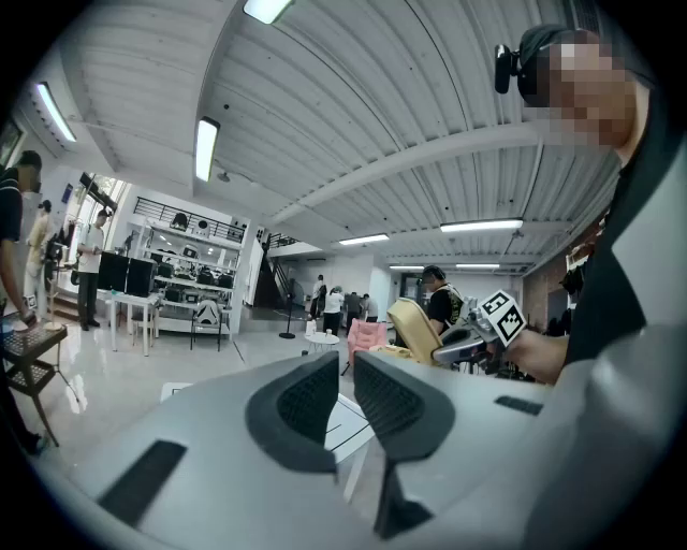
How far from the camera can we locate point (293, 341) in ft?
11.081

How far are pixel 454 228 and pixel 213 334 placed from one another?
4718 mm

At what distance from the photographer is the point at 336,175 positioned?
204.2cm

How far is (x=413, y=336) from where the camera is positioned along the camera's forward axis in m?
0.300

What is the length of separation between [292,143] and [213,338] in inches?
134.34

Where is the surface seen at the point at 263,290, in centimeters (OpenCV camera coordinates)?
(-281.4, 55.5, 523.0)

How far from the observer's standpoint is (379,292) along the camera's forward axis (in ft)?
16.103

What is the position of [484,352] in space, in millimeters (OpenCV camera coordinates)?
(267, 151, 236)

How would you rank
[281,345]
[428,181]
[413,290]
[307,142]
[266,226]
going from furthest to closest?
[413,290]
[266,226]
[281,345]
[428,181]
[307,142]

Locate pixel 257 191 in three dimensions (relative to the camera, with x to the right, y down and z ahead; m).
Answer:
(-1.625, -1.530, 2.591)

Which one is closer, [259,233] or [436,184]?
[436,184]

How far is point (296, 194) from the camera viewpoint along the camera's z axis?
2.607m

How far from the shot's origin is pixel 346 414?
0.602 m

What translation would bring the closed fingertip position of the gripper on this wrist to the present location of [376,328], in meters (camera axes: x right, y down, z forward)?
(0.554, 0.921, 2.716)

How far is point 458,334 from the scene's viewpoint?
299mm

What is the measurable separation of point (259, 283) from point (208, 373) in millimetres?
3966

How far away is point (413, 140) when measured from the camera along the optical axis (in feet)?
4.236

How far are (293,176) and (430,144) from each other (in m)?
1.852

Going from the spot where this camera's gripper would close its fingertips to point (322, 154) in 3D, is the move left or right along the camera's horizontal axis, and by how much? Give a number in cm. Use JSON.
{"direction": "left", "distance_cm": 27.9}

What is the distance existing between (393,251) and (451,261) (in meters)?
1.800

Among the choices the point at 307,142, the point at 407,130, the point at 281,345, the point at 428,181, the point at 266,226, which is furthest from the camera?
the point at 266,226

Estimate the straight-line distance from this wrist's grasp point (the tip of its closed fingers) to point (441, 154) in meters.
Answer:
1.868

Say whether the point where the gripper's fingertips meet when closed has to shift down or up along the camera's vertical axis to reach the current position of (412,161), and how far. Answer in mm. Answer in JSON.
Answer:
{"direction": "up", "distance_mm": 1216}

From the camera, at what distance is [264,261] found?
5.285 metres

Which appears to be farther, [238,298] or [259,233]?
[259,233]

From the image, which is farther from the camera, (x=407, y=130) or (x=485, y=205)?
(x=485, y=205)

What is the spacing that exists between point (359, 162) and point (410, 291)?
422.1 centimetres
